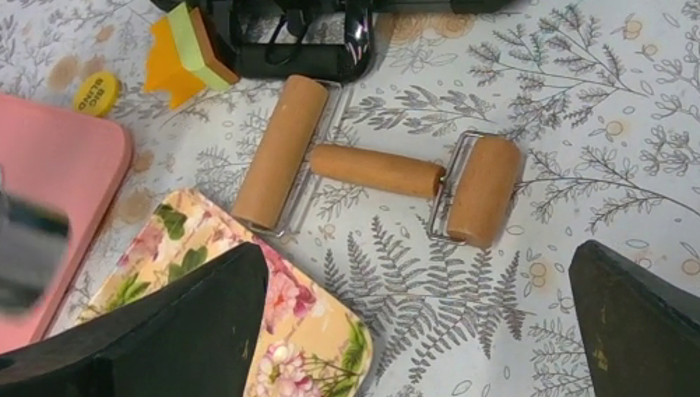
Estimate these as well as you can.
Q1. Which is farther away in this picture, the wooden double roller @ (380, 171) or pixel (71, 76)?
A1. pixel (71, 76)

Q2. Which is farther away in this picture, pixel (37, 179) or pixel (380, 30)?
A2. pixel (37, 179)

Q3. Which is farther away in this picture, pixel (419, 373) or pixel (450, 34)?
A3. pixel (450, 34)

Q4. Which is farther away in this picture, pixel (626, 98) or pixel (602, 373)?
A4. pixel (626, 98)

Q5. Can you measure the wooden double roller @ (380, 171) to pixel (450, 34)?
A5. 11.8 centimeters

